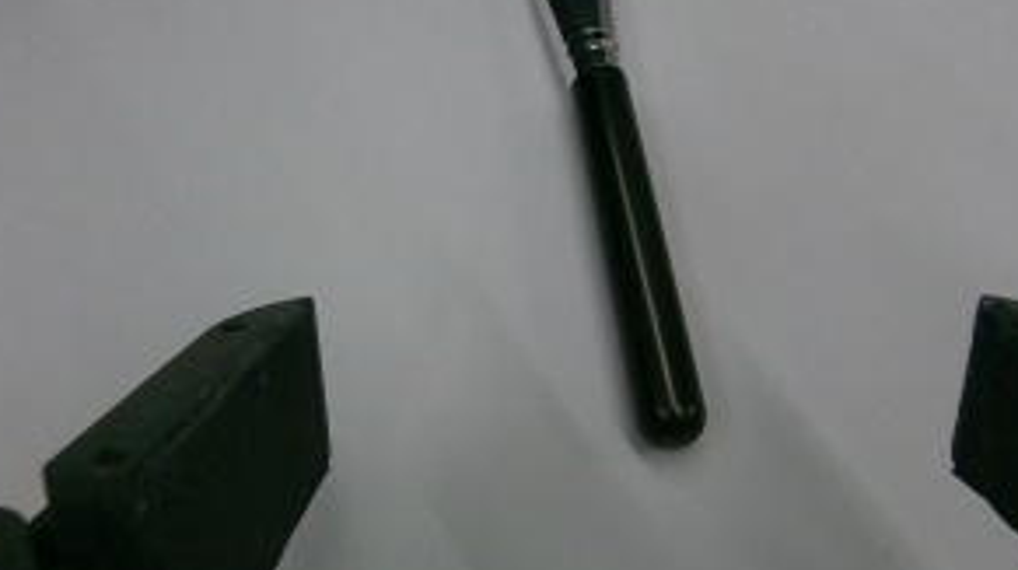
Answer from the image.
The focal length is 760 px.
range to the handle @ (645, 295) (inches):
5.1
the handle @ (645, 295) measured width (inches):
0.4
